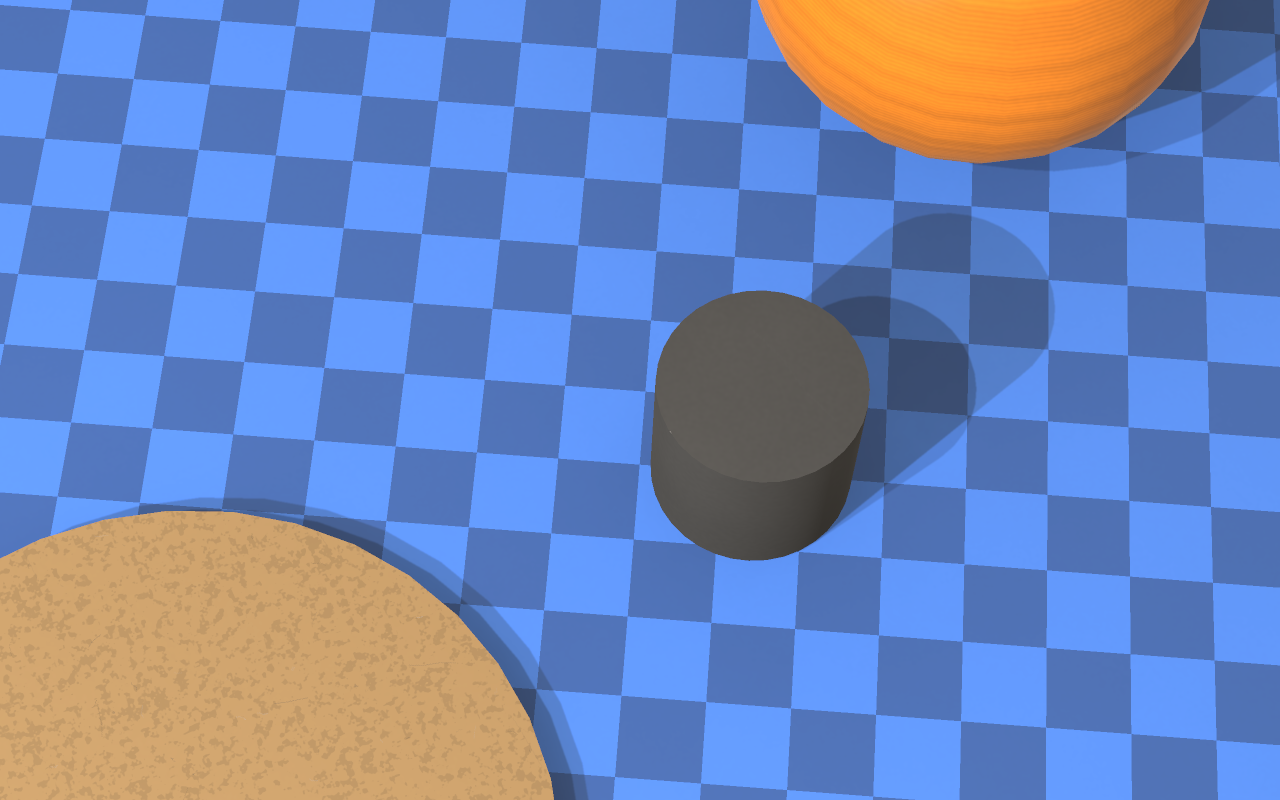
range the spot at pixel <357, 387> to the cap seen at <757, 424> = 62 mm
viewer distance to the cap seen at <757, 424> = 345 mm
the spot at pixel <357, 387> camera distance = 375 mm
the spot at pixel <1218, 520> z distance from camera = 369 mm
distance from camera to the spot at pixel <906, 419> = 375 mm
estimated depth of the spot at pixel <841, 152> = 394 mm
